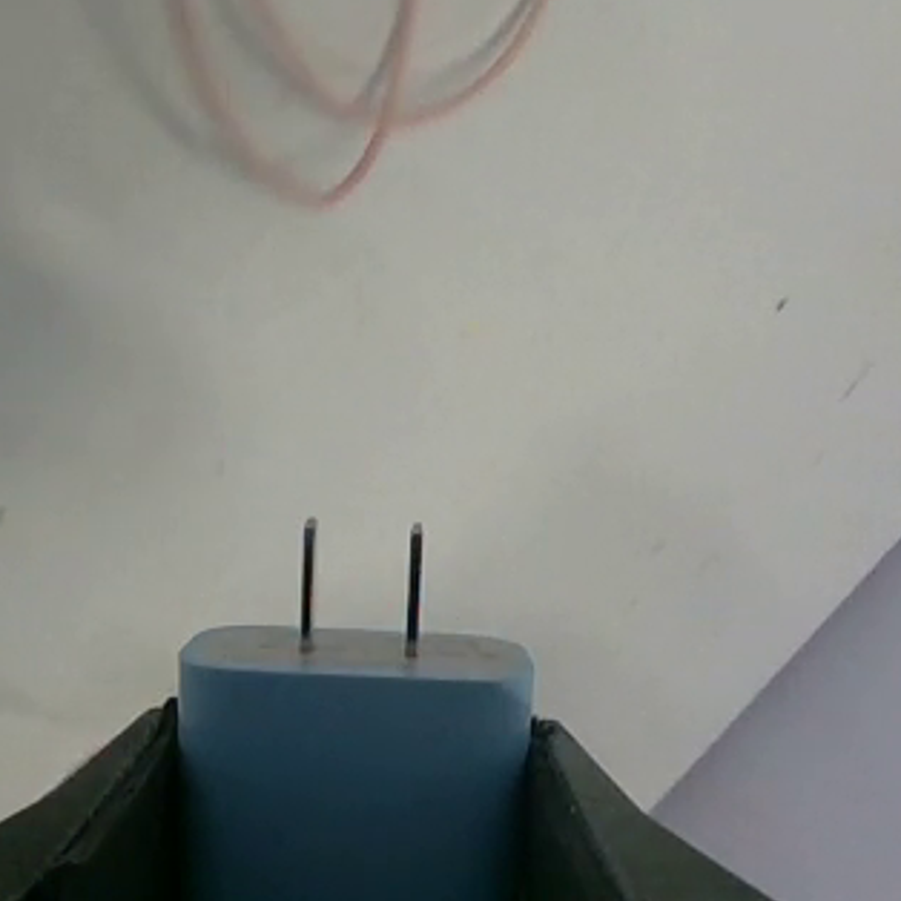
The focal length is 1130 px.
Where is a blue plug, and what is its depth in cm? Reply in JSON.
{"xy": [348, 756], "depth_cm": 12.7}
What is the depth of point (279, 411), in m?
0.322
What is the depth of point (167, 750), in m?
0.128
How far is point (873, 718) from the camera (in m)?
0.810
